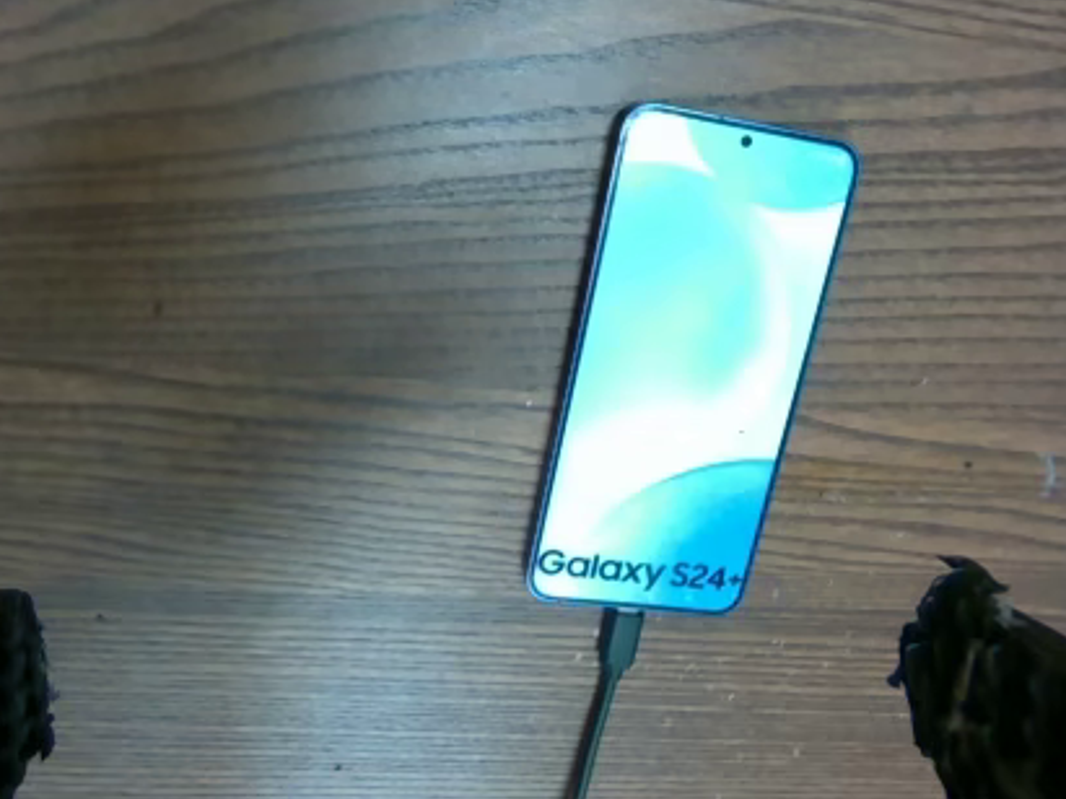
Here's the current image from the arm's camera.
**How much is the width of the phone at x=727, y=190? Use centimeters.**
around 7.4 cm

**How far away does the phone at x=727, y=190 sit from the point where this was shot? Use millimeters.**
around 247 mm

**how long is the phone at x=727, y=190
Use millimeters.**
around 156 mm

